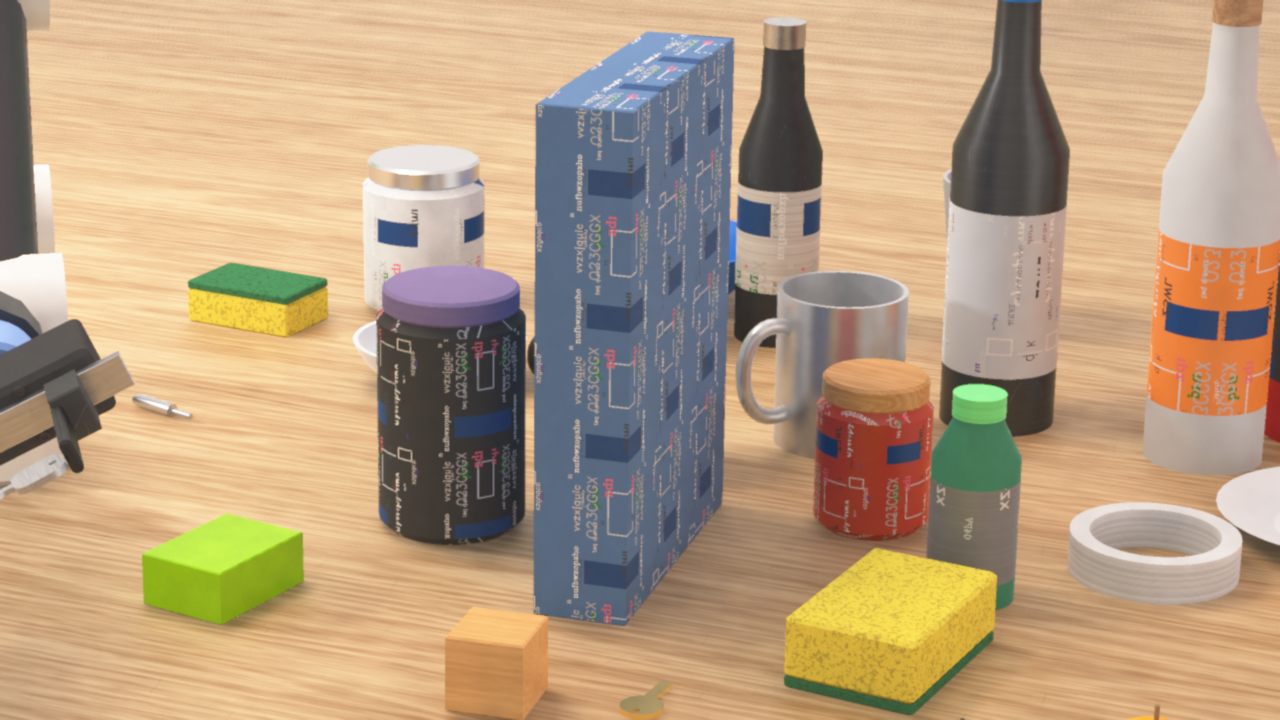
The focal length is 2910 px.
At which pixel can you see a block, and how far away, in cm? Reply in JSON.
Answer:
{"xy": [496, 663], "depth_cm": 148.0}

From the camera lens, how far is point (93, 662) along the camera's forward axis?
1548mm

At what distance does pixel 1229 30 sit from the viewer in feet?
5.856

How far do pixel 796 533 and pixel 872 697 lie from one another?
0.806 ft

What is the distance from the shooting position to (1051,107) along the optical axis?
1870 millimetres

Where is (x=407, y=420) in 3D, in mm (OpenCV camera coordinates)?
(-135, 35, 1692)

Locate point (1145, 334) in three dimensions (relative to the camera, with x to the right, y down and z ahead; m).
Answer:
(0.370, -0.019, 2.129)

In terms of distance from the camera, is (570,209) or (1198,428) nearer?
(570,209)

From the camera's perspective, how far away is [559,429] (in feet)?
5.185

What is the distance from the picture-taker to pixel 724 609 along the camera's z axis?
5.348 feet

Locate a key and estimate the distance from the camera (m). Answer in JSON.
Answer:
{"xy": [645, 703], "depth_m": 1.503}

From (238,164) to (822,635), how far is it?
1184 mm

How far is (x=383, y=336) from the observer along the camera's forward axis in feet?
5.552

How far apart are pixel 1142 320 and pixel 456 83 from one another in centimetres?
94.0

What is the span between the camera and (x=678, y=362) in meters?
1.652

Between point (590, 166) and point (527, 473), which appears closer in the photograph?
point (590, 166)

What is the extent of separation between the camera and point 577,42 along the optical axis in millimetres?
3074

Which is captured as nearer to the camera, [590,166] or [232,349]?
[590,166]

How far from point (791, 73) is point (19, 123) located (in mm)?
642
